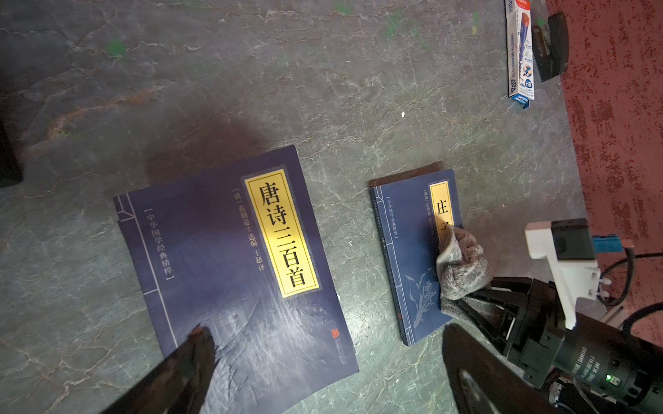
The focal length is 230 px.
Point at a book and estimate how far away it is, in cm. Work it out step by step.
Pixel: (222, 235)
Edges: (151, 318), (328, 266)
Size in the image = √((328 - 151)² + (318 - 266)²) = 184 px
Actual size ≈ 12.6 cm
Distance = focal length × actual size / size in the image = 230 × 12.6 / 184 = 15.8 cm
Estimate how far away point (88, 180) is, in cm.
18.7
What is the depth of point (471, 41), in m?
0.390
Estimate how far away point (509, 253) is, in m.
0.385
